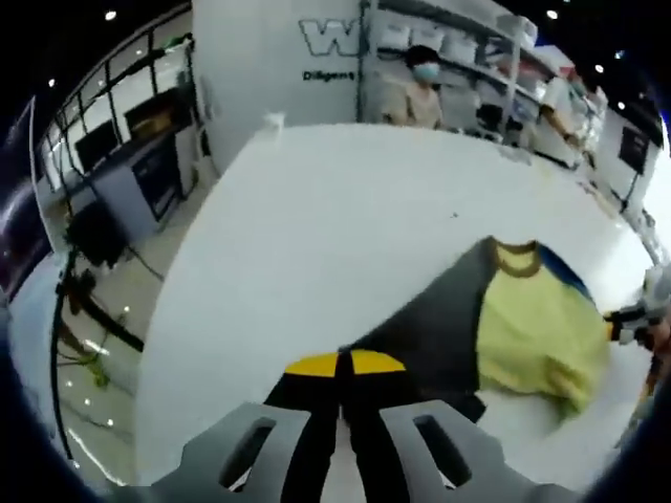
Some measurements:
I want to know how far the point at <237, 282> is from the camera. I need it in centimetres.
26.9 cm

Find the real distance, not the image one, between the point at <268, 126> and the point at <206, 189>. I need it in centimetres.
178.4 cm

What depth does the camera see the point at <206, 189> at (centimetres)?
194.7 cm

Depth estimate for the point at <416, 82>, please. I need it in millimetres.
975 mm

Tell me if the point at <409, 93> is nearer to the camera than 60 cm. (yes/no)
no

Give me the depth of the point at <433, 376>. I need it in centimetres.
17.3 cm

